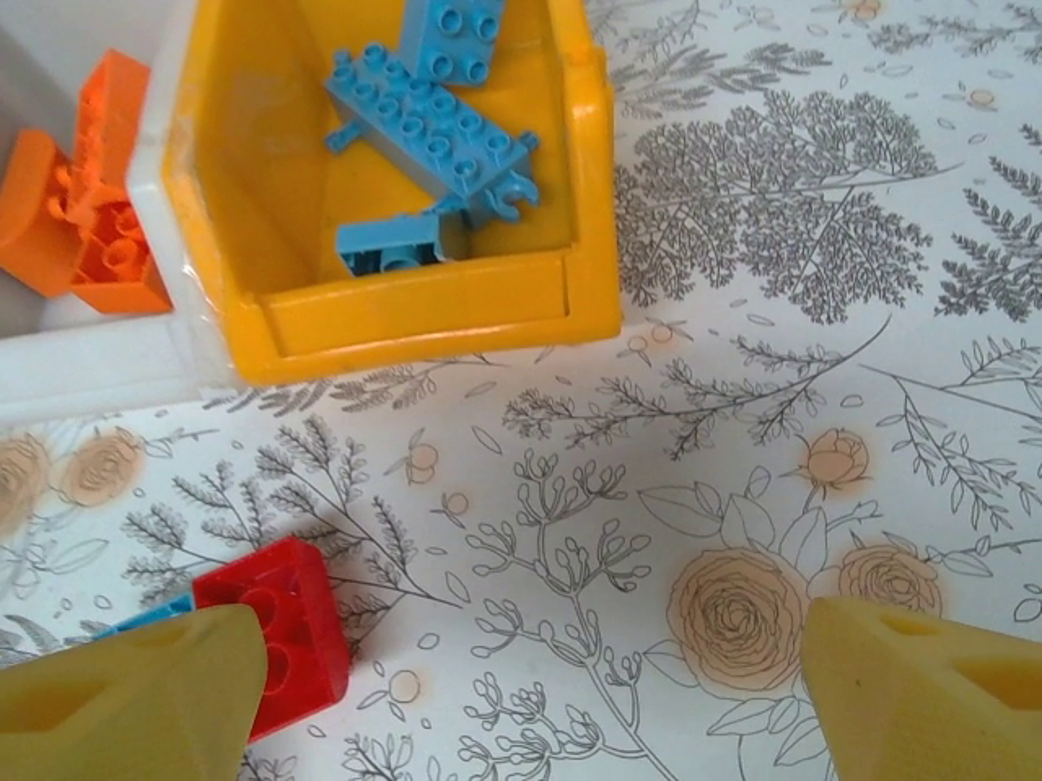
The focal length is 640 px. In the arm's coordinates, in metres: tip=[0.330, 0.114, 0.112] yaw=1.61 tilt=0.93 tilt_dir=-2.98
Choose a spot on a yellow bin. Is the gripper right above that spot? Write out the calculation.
Yellow bin: pixel (425, 311)
Going straight down, the gripper lands at: (588, 672)
Gap right in the image ≈ -0.038 m
Gap up in the image ≈ 0.097 m
Image right, in the arm's axes = (cos(yaw), sin(yaw)) = (cos(1.61), sin(1.61)) = (-0.039, 0.999)
Image up, in the arm's axes = (-sin(yaw), cos(yaw)) = (-0.999, -0.039)
Move = gap right * image right + gap up * image up = -0.038 * (-0.039, 0.999) + 0.097 * (-0.999, -0.039) = (-0.095, -0.042) m
New position = tip + move = (0.330, 0.114) + (-0.095, -0.042) = (0.235, 0.072) m
Distance to move = sqrt((-0.095)^2 + (-0.042)^2) = 0.104 m
Lined up (within 0.02 m)? 0.104 >= 0.02, so no
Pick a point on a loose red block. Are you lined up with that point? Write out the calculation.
Loose red block: pixel (279, 625)
Going straight down, the gripper lands at: (588, 672)
Gap right in the image ≈ -0.082 m
Gap up in the image ≈ 0.012 m
Image right, in the arm's axes = (cos(yaw), sin(yaw)) = (cos(1.61), sin(1.61)) = (-0.039, 0.999)
Image up, in the arm's axes = (-sin(yaw), cos(yaw)) = (-0.999, -0.039)
Move = gap right * image right + gap up * image up = -0.082 * (-0.039, 0.999) + 0.012 * (-0.999, -0.039) = (-0.009, -0.082) m
New position = tip + move = (0.330, 0.114) + (-0.009, -0.082) = (0.321, 0.032) m
Distance to move = sqrt((-0.009)^2 + (-0.082)^2) = 0.082 m
Lined up (within 0.02 m)? 0.082 >= 0.02, so no
